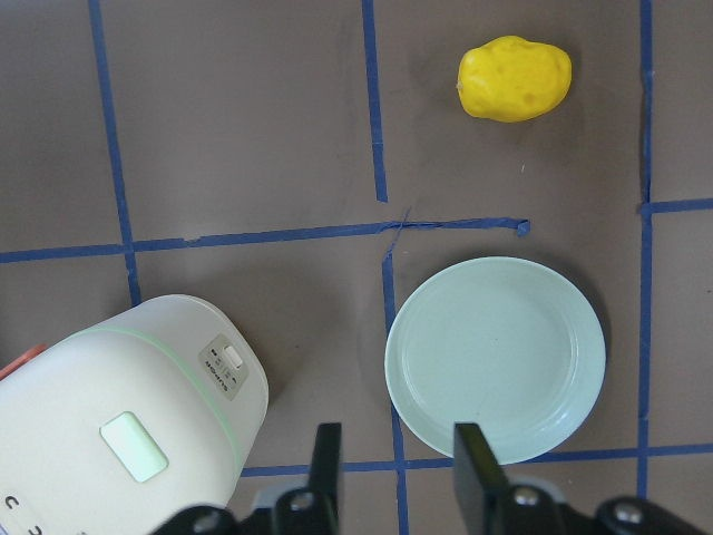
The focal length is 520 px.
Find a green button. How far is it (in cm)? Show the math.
Pixel: (125, 435)
Edge pixels: (113, 419), (155, 474)
Size in pixels = √((155 - 113)² + (474 - 419)²) = 69 px
True size ≈ 4.4 cm
Distance = focal length · true size / size in pixels = 520 · 4.4 / 69 = 33.2 cm
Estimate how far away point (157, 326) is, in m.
0.38
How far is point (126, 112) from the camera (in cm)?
46.9
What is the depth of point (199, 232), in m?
0.49
